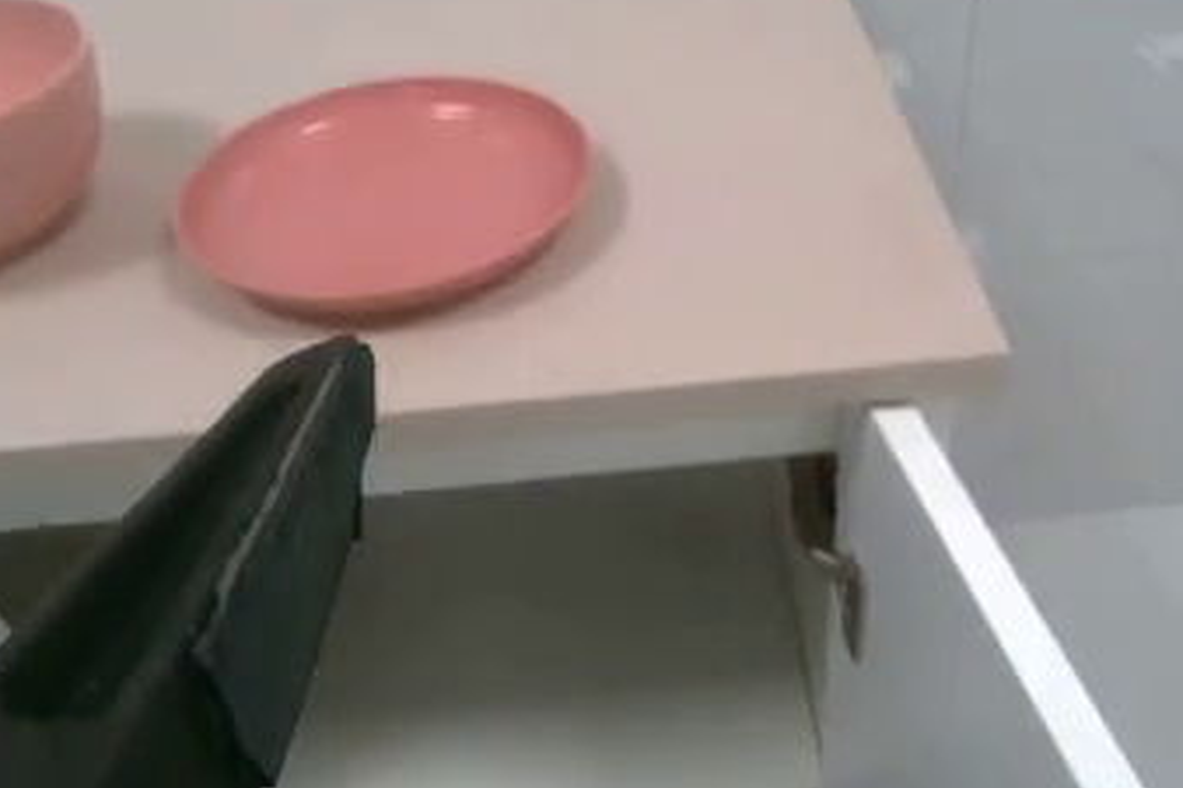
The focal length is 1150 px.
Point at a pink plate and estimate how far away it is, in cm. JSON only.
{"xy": [383, 194], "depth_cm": 48.6}
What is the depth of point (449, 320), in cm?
43.0
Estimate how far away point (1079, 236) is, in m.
1.167
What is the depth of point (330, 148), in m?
0.511
